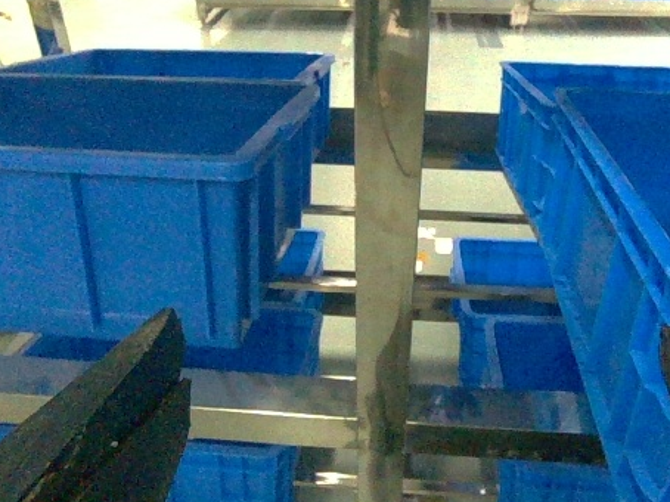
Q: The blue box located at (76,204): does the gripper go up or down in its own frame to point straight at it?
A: down
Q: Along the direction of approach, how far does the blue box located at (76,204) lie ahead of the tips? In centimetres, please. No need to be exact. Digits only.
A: 30
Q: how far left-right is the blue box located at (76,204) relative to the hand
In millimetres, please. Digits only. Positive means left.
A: 231
